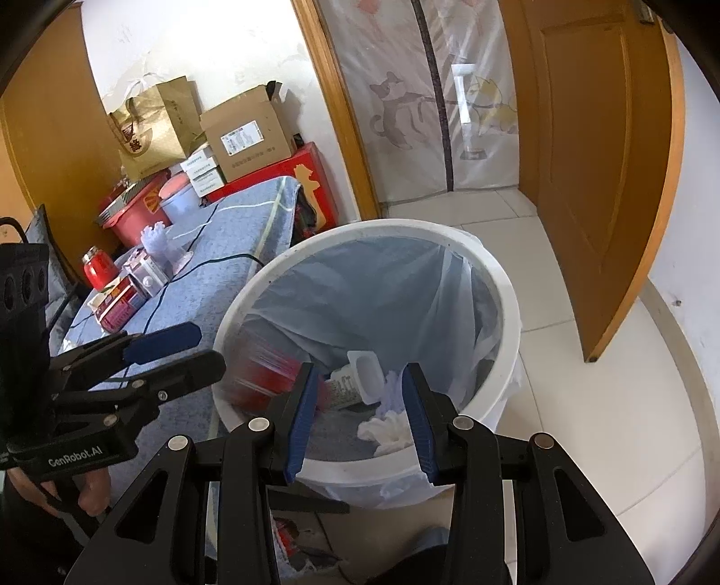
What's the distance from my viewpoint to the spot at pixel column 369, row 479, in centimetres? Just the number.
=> 11.8
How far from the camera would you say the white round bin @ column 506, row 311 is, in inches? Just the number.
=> 6.4
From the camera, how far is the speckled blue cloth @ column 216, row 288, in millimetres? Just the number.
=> 277
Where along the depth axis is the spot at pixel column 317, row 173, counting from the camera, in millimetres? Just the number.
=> 839
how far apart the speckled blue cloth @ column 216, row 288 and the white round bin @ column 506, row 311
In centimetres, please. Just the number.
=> 27.9
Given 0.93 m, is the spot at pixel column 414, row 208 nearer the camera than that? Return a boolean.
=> false
